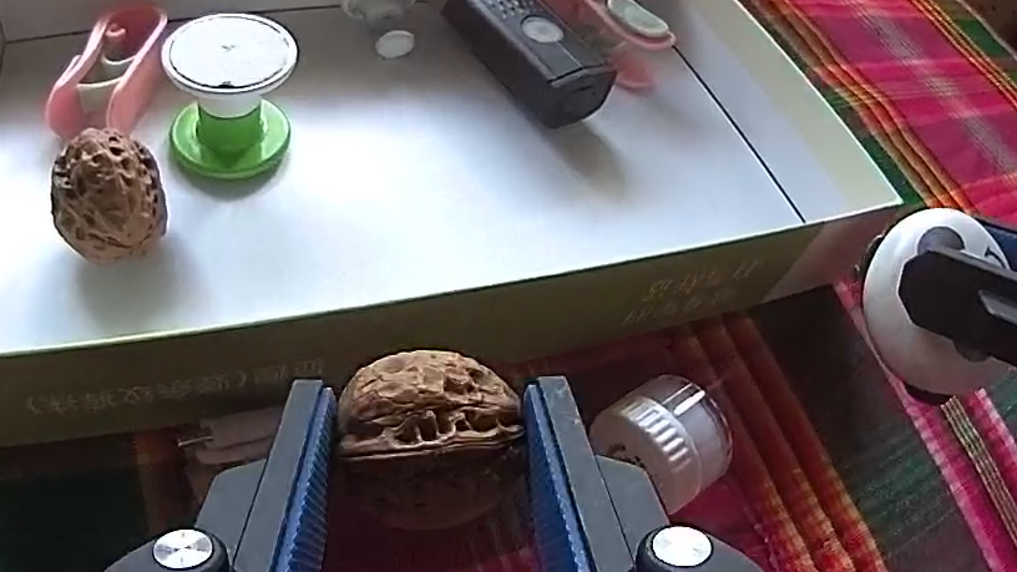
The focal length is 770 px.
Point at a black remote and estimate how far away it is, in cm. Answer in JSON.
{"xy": [547, 70], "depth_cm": 21.4}
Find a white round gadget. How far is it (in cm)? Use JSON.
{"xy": [664, 424], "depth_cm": 14.0}
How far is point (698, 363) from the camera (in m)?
0.183
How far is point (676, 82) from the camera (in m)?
0.256
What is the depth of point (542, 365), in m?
0.174
